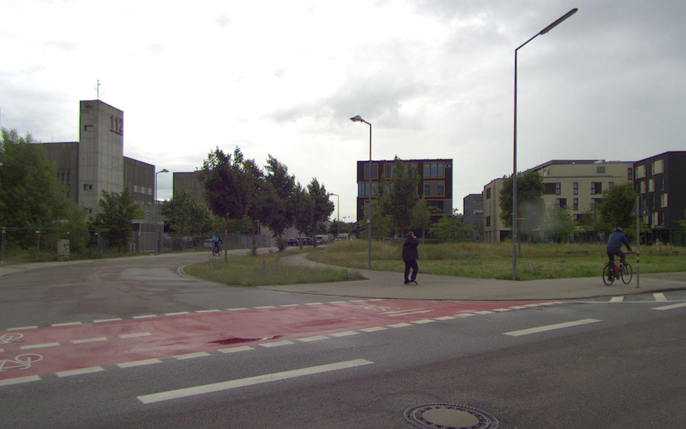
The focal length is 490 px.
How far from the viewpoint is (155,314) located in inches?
362

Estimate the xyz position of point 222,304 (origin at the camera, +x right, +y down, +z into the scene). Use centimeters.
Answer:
(-267, 192, 1064)

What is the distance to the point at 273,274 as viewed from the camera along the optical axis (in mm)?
18281

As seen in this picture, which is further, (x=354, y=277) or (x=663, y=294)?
(x=354, y=277)

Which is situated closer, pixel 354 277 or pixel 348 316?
pixel 348 316

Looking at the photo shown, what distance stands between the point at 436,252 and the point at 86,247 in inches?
992

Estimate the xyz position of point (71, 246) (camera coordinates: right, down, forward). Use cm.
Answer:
(-1875, 212, 3252)

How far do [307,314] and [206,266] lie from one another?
499 inches

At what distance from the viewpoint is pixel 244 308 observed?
1024 cm

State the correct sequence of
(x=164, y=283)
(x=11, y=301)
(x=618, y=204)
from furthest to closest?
1. (x=618, y=204)
2. (x=164, y=283)
3. (x=11, y=301)

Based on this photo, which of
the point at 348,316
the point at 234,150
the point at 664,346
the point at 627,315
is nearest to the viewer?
the point at 664,346

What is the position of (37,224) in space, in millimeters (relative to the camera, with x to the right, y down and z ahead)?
(-18671, 557, 28574)

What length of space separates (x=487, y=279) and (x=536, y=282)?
1.49 meters

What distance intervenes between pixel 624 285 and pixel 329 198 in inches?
2161

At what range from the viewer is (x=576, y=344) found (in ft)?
24.1

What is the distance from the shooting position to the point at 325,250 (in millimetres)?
39049

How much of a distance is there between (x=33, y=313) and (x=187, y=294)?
12.8 feet

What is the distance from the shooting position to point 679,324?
9422 millimetres

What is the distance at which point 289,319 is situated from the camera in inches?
346

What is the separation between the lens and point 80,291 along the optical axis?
12.7m

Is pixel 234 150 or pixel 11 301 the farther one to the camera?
pixel 234 150

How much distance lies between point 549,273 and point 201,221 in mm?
40687

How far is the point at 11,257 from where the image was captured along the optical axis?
26.9 m
